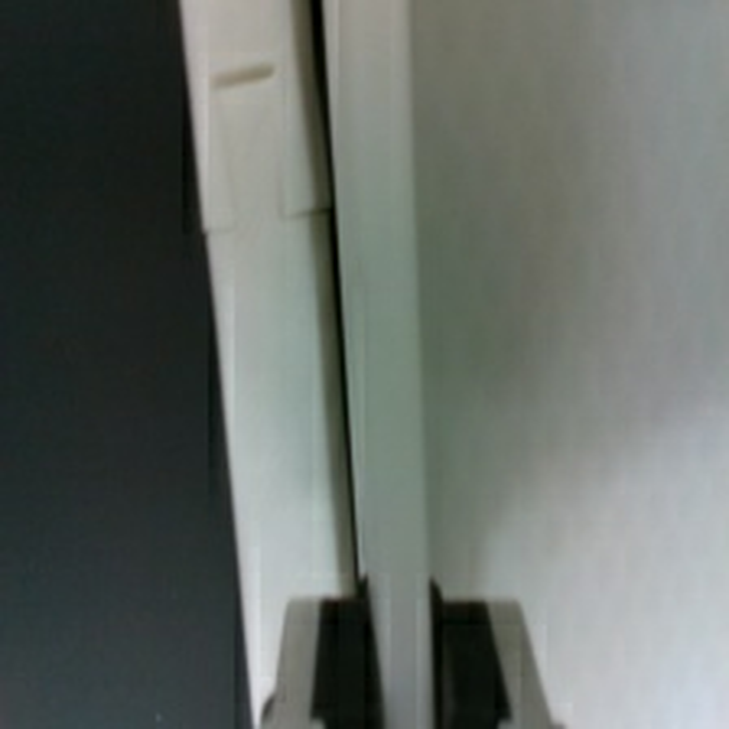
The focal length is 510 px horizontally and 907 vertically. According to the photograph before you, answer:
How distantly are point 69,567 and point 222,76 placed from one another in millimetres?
90

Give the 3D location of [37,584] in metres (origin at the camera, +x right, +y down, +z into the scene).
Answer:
(-0.089, 0.034, 0.138)

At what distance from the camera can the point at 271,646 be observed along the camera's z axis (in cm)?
10.1

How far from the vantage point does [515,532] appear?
0.314ft

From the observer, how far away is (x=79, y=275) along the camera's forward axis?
0.13 metres

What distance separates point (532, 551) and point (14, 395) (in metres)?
0.13

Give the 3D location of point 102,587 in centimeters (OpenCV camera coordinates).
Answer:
(-7.1, 3.4, 13.8)

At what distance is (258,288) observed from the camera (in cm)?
10.0

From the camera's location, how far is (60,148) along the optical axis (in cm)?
12.7

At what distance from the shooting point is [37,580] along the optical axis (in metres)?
0.14

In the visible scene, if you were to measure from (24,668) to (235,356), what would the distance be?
0.09m

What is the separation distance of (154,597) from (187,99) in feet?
0.24

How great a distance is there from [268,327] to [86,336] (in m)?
0.06

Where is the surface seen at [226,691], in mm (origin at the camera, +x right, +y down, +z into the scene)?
(-39, 50, 139)

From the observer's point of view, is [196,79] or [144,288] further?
[144,288]

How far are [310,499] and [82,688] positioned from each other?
0.274 feet

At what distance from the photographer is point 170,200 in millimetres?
127

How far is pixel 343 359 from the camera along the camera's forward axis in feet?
0.34

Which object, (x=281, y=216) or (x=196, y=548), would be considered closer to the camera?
(x=281, y=216)

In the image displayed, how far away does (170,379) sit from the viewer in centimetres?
13.1
